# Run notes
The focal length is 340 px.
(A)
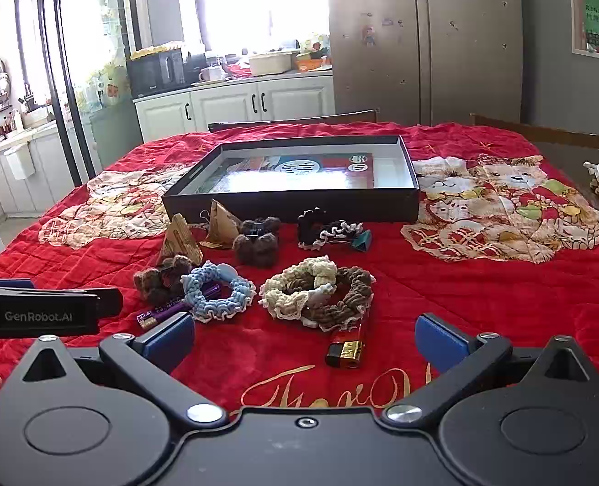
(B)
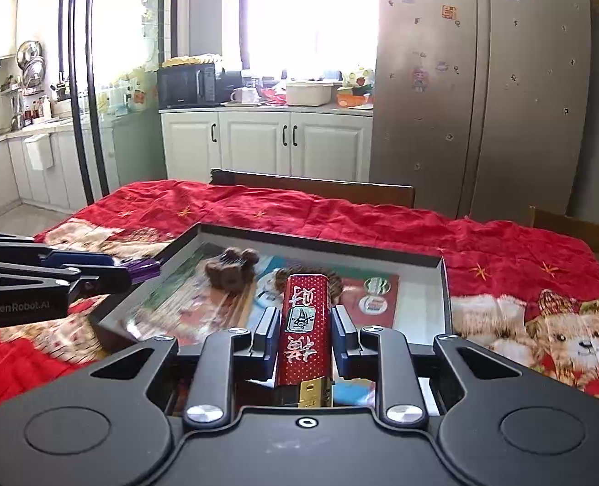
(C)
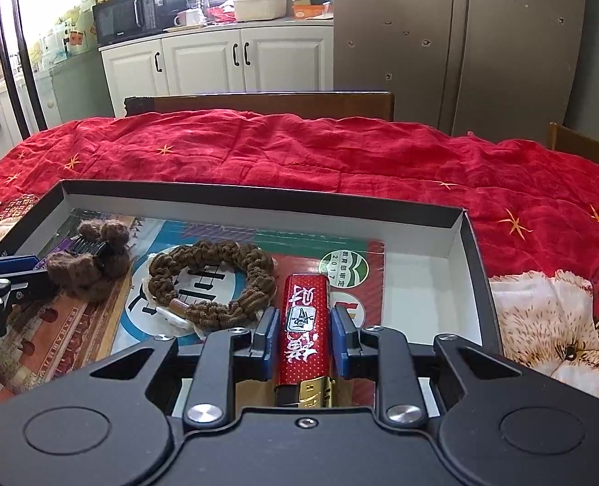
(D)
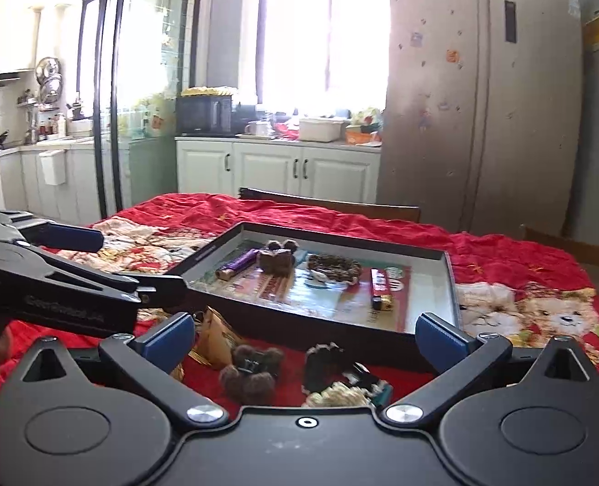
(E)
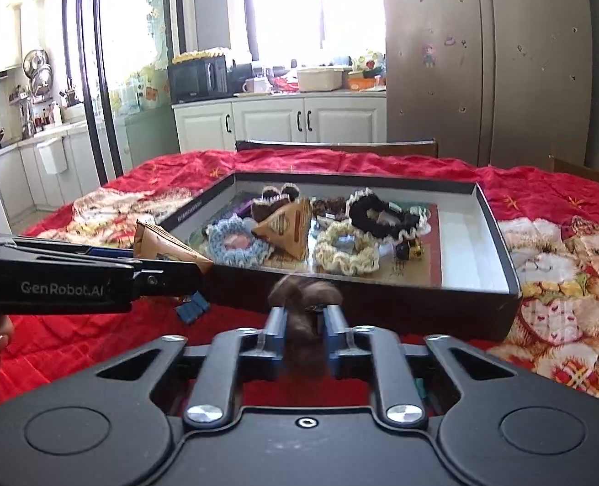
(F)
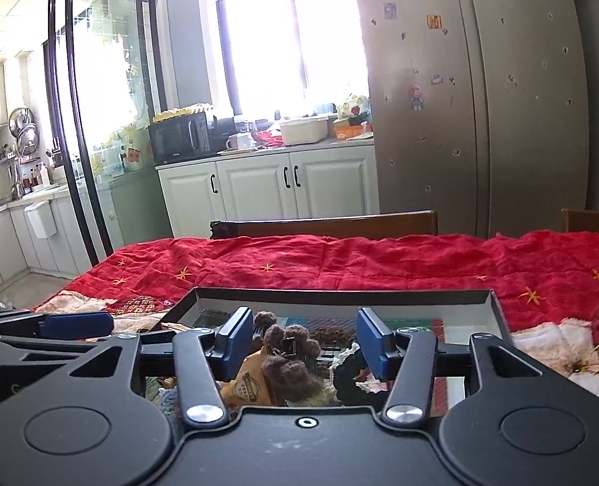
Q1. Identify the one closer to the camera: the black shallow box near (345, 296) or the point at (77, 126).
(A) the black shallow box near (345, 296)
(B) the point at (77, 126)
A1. (A)

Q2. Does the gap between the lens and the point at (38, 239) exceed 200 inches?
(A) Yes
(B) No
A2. (B)

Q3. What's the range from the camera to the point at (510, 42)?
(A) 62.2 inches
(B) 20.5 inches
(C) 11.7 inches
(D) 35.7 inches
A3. (D)

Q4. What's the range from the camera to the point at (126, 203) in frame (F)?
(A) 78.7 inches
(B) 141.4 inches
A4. (A)

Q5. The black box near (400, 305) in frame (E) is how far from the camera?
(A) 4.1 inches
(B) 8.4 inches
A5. (B)

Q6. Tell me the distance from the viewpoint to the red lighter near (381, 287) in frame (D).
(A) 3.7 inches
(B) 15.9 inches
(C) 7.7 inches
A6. (B)

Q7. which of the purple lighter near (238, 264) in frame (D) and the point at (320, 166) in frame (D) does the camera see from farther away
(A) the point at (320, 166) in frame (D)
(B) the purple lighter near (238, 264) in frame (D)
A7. (A)

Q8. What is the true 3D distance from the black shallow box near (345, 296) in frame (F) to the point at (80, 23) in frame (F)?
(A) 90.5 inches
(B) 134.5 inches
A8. (A)

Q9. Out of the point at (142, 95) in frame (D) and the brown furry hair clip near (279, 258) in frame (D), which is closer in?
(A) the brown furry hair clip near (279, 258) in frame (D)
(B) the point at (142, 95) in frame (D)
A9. (A)

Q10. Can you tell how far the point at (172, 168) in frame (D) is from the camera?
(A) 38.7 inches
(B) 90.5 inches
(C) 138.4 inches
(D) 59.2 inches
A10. (B)

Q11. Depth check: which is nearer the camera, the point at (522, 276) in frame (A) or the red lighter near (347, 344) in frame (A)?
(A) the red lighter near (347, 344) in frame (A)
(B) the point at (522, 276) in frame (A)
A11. (A)

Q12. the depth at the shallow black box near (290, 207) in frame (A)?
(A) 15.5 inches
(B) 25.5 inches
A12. (A)

